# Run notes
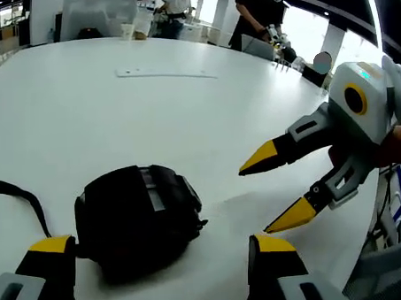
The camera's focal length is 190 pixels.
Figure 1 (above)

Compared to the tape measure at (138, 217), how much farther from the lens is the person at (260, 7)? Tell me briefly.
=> Close to 108.4 centimetres.
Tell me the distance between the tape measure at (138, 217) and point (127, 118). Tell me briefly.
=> Approximately 22.7 centimetres.
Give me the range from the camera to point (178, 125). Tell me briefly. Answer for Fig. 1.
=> Depth: 30.3 centimetres.
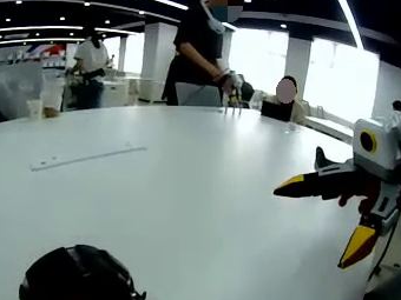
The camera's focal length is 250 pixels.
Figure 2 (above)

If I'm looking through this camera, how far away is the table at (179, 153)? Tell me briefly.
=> 65.5 centimetres from the camera.
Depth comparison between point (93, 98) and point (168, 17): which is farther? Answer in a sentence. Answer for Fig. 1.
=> That would be point (168, 17).
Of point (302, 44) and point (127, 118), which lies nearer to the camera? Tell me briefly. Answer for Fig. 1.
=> Looks like point (127, 118).
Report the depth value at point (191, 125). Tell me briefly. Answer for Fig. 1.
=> Estimated at 31.2 centimetres.
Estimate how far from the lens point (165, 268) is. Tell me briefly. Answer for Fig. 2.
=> Somewhere near 25.7 centimetres.
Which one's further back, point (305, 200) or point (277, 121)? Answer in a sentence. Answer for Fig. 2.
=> Point (277, 121) is the farther one.
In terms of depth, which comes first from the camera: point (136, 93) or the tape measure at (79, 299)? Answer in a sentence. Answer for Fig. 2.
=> The tape measure at (79, 299) is nearer the lens.
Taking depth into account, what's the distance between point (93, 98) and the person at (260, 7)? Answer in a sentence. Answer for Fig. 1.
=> It's about 158.1 centimetres.
